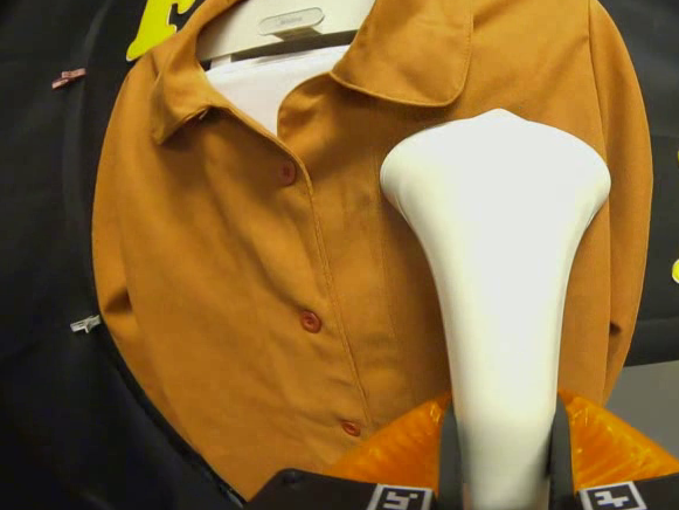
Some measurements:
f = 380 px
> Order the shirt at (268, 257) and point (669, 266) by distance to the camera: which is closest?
the shirt at (268, 257)
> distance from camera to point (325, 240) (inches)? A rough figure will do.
9 inches
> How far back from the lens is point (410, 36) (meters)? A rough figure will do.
0.17 meters
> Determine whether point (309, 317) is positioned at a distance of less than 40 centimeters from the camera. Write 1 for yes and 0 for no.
1
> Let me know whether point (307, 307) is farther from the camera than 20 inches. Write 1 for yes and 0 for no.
0
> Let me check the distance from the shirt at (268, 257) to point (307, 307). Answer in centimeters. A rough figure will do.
4 centimeters
